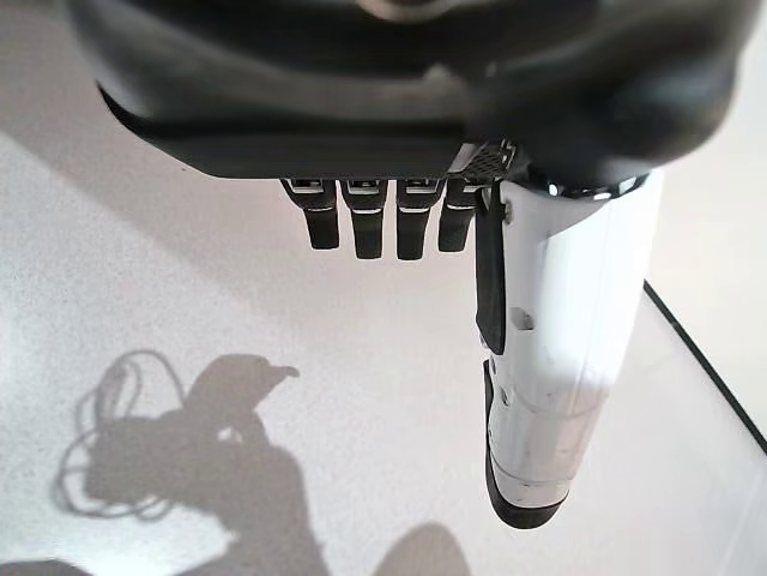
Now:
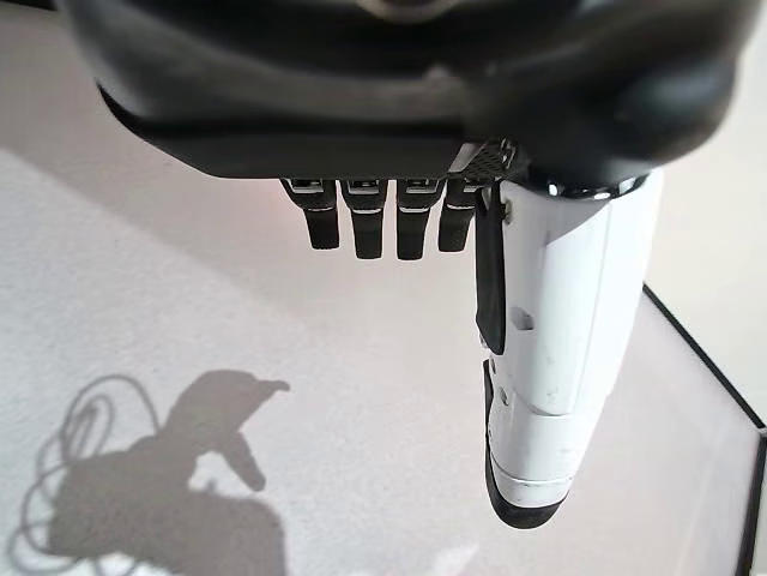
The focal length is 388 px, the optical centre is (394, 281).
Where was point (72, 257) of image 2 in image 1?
[72, 260]
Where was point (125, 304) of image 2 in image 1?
[119, 312]
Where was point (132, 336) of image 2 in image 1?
[122, 347]
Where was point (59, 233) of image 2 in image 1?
[62, 234]
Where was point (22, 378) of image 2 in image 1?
[3, 385]
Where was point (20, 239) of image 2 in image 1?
[23, 239]
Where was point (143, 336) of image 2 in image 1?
[133, 348]
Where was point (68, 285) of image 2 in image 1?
[64, 289]
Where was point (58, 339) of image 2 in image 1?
[46, 345]
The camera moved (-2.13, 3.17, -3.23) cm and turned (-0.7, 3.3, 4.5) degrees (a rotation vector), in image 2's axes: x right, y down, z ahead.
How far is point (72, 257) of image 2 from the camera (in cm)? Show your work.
Same point in image 1: (72, 260)
Lens distortion: small
Without the rotation = (72, 260) rotated by (0.7, -3.3, -4.5) degrees = (31, 282)
Parallax in x = 31 − 72 = -41 px
Pixels from centre = 31 − 394 = -363 px
Depth = (focal length × move right − pixels from centre × move ahead) / parallax = (388 × (-2.13) − (-363) × (-3.23)) / (-41) = (-826.44 − 1172.49) / (-41) = -1998.93 / (-41) = 48.8 cm
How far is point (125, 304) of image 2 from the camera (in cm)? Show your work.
Same point in image 1: (119, 312)
Lens distortion: small
Without the rotation = (119, 312) rotated by (0.7, -3.3, -4.5) degrees = (88, 332)
Parallax in x = 88 − 125 = -37 px
Pixels from centre = 88 − 394 = -306 px
Depth = (focal length × move right − pixels from centre × move ahead) / parallax = (388 × (-2.13) − (-306) × (-3.23)) / (-37) = (-826.44 − 988.38) / (-37) = -1814.82 / (-37) = 49.0 cm
